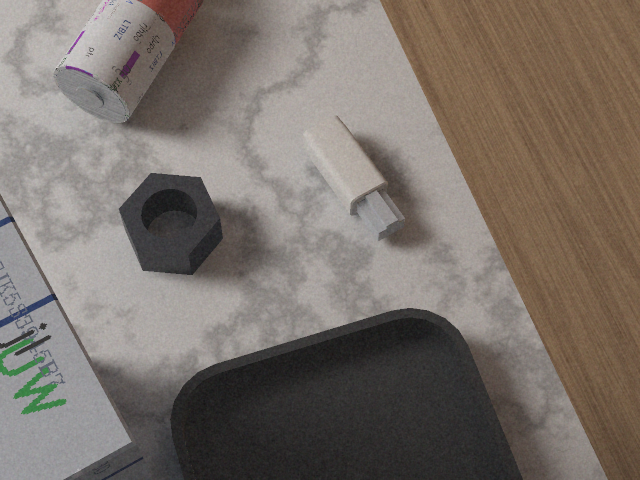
(1) real length of the plug near (352, 176)?
Options: 2.0 inches | 0.4 inches | 4.4 inches | 0.9 inches
Solution: 2.0 inches
(2) What's the grasp width for the nut near (161, 201)?
Options: 2.8 inches | 1.3 inches | 1.9 inches
Solution: 1.3 inches
(3) Depth to the plug near (352, 176), please.
Options: 10.3 inches | 17.7 inches
Solution: 17.7 inches
(4) How far away from the viewer does the nut near (161, 201) sit?
Options: 8.7 inches | 17.7 inches | 36.1 inches | 73.5 inches
Solution: 17.7 inches
(5) Ignore everything else; how wide is the plug near (352, 176)?
Solution: 0.7 inches
